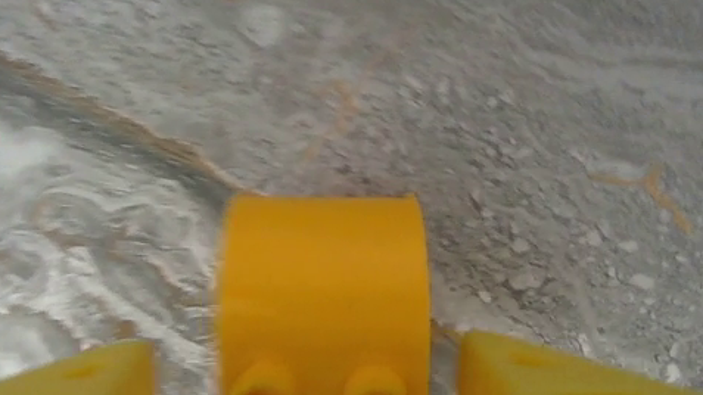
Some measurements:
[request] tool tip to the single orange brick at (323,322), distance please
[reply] 0.5 inches.
